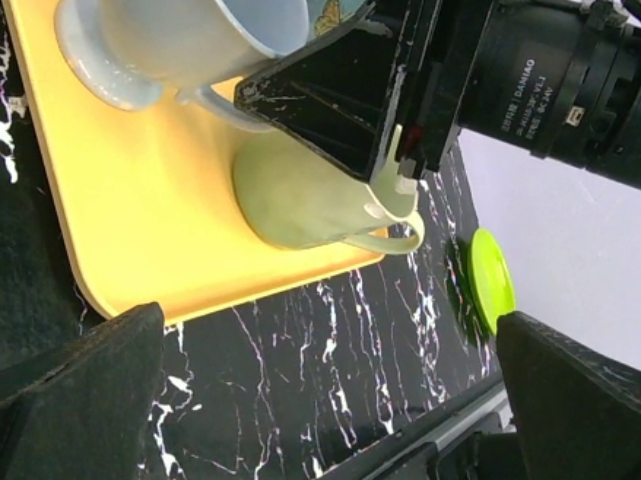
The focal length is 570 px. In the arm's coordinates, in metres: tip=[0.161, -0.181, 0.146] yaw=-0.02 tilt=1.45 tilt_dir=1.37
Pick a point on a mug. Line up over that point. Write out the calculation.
Mug: pixel (197, 5)
Going straight down, the gripper lands at: (29, 394)
Offset right in the image ≈ -0.023 m (measured parallel to the ground, though from here the point appears right of the landing spot)
Offset up in the image ≈ 0.137 m
Image right, in the arm's axes = (cos(yaw), sin(yaw)) = (cos(-0.02), sin(-0.02)) = (1.000, -0.020)
Image up, in the arm's axes = (-sin(yaw), cos(yaw)) = (0.020, 1.000)
Move = offset right * image right + offset up * image up = -0.023 * (1.000, -0.020) + 0.137 * (0.020, 1.000) = (-0.020, 0.137) m
Target = tip + move = (0.161, -0.181) + (-0.020, 0.137) = (0.141, -0.044) m
Distance to move = sqrt((-0.020)^2 + 0.137^2) = 0.138 m
Lined up already (within 0.02 m)? 0.138 >= 0.02, so no
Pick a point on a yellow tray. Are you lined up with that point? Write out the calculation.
Yellow tray: pixel (155, 231)
Going straight down, the gripper lands at: (29, 394)
Offset right in the image ≈ 0.041 m
Offset up in the image ≈ 0.092 m
Image right, in the arm's axes = (cos(yaw), sin(yaw)) = (cos(-0.02), sin(-0.02)) = (1.000, -0.020)
Image up, in the arm's axes = (-sin(yaw), cos(yaw)) = (0.020, 1.000)
Move = offset right * image right + offset up * image up = 0.041 * (1.000, -0.020) + 0.092 * (0.020, 1.000) = (0.043, 0.091) m
Target = tip + move = (0.161, -0.181) + (0.043, 0.091) = (0.204, -0.090) m
Distance to move = sqrt(0.043^2 + 0.091^2) = 0.101 m
Lined up (within 0.02 m)? 0.101 >= 0.02, so no
